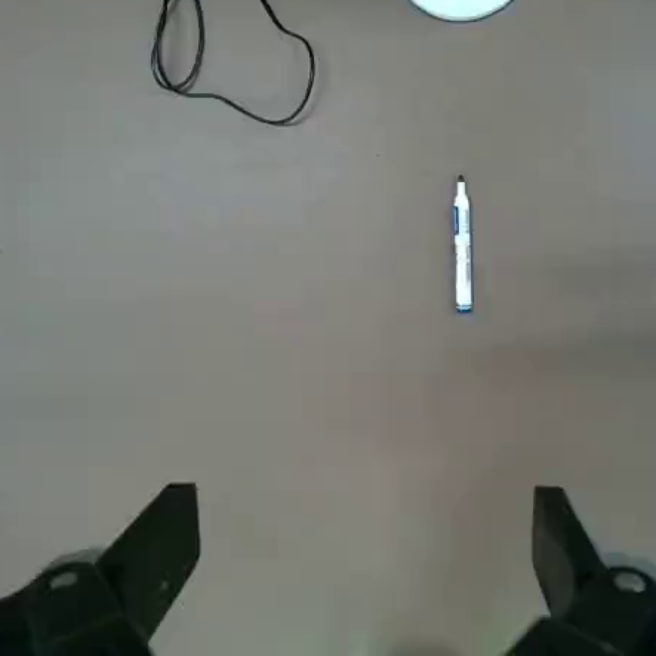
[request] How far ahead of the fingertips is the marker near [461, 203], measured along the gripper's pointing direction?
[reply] 431 mm
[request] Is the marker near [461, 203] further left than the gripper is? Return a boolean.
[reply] False
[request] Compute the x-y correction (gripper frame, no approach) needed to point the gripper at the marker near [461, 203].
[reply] Right: 62 mm; up: 101 mm
